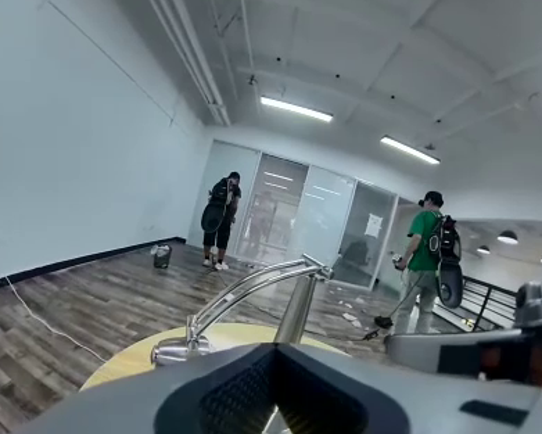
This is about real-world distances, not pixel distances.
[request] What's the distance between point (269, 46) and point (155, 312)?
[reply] approximately 4.10 meters
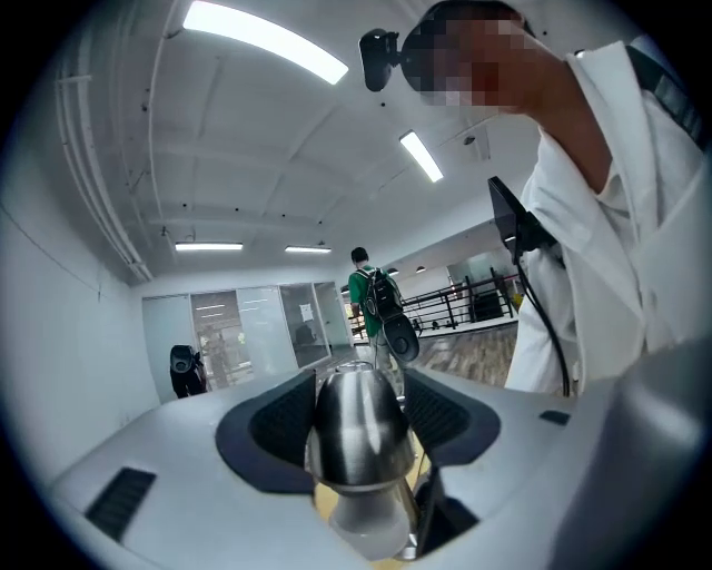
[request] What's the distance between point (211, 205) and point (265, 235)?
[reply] approximately 1.59 meters
